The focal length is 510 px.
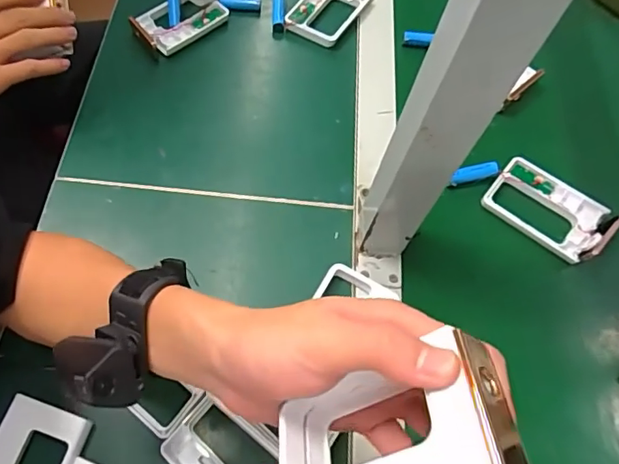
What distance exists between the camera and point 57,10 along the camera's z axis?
46.8 centimetres

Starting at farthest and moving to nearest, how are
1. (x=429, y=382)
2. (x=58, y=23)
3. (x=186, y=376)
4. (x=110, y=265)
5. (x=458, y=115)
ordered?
(x=58, y=23) > (x=110, y=265) > (x=458, y=115) > (x=186, y=376) > (x=429, y=382)

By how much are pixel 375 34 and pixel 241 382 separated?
1.585 ft

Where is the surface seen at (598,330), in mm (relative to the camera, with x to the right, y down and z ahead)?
(237, 80, 475)

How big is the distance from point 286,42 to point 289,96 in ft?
0.283

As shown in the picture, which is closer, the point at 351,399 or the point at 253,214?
the point at 351,399

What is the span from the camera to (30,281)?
1.081 feet

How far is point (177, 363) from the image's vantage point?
0.273 m

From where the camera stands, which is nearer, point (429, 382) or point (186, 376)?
point (429, 382)

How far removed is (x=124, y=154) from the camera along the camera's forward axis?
0.508 meters

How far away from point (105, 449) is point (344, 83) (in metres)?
0.419

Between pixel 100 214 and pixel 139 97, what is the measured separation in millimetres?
151

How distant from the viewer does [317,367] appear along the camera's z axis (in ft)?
0.685

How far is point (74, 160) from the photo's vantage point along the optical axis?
0.494m

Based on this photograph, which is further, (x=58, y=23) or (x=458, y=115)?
(x=58, y=23)

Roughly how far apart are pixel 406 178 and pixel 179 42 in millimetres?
345

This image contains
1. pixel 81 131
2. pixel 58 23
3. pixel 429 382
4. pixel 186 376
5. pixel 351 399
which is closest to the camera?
pixel 429 382

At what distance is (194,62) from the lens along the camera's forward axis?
0.574 metres

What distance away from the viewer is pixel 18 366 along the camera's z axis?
0.404 meters

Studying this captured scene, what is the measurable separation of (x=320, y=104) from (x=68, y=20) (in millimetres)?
276

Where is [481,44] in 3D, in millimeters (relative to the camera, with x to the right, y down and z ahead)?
(80, -90, 254)

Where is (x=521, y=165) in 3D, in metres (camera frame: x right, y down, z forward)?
(0.203, -0.066, 0.534)

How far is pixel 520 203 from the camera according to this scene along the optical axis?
20.61 inches
